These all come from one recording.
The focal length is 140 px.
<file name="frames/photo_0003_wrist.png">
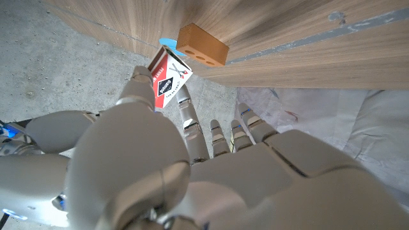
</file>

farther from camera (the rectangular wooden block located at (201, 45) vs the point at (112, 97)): point at (112, 97)
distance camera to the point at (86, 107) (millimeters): 607
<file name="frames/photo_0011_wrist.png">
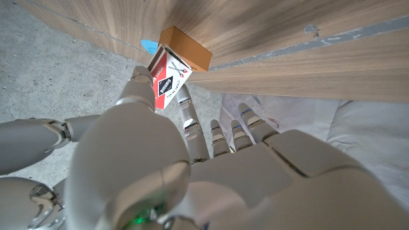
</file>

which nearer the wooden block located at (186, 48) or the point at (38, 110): wooden block located at (186, 48)
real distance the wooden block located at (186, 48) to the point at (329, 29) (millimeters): 204
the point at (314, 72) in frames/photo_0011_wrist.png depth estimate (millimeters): 259
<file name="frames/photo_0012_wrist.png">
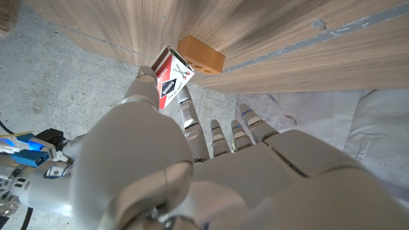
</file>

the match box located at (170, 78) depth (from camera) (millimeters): 130
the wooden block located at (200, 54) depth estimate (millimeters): 294
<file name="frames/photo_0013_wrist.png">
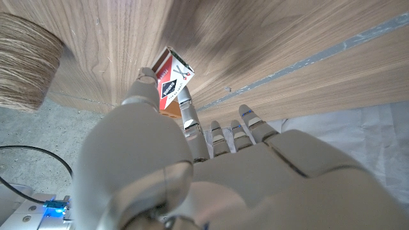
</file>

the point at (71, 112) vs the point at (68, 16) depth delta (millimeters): 499
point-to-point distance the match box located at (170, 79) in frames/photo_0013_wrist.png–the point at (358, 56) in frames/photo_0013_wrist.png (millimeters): 245
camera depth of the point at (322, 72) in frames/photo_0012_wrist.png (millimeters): 299
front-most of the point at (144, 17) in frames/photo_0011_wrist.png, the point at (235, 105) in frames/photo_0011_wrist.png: point at (144, 17) in frames/photo_0011_wrist.png
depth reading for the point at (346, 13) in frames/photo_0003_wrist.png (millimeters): 150
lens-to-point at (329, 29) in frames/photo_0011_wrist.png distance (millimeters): 154
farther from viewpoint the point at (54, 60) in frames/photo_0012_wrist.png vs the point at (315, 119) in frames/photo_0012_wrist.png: point at (54, 60) in frames/photo_0012_wrist.png
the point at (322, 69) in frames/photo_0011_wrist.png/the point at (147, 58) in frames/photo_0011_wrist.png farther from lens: point at (147, 58) in frames/photo_0011_wrist.png
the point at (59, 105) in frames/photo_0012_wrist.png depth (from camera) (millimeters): 583
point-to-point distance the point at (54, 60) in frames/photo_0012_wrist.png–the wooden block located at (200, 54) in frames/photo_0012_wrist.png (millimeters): 650
